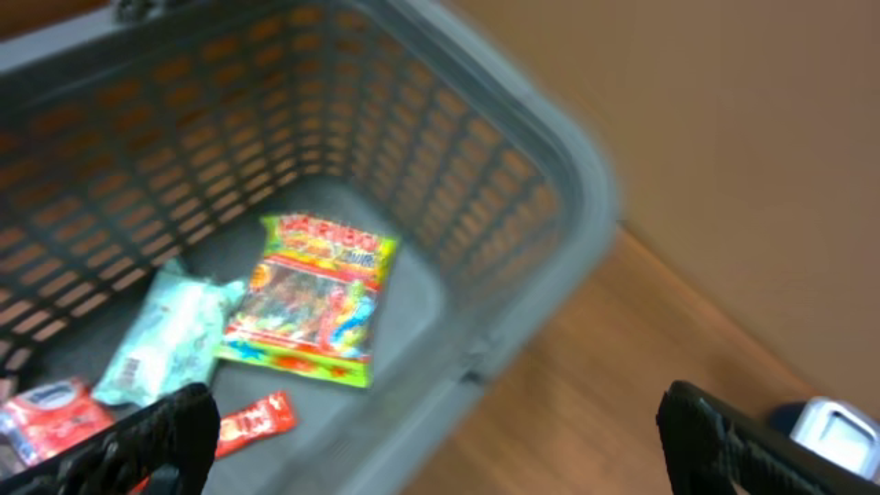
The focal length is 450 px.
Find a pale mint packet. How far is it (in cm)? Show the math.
Location: (162, 359)
Edge pixels: (135, 321), (215, 365)
Apparent size = sqrt((215 - 135)**2 + (365 - 321)**2) = 91 px
Real size ~ 7.7 cm
Depth = focal length * real size / apparent size = 450 * 7.7 / 91 = 38.1 cm
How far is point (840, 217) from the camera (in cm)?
44.8
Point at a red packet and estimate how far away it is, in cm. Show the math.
Location: (267, 418)
Edge pixels: (245, 409), (257, 439)
Apparent size = sqrt((257 - 245)**2 + (439 - 409)**2) = 32 px
Real size ~ 2.9 cm
Depth = focal length * real size / apparent size = 450 * 2.9 / 32 = 40.8 cm
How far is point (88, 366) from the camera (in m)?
0.39
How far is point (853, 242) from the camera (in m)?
0.46
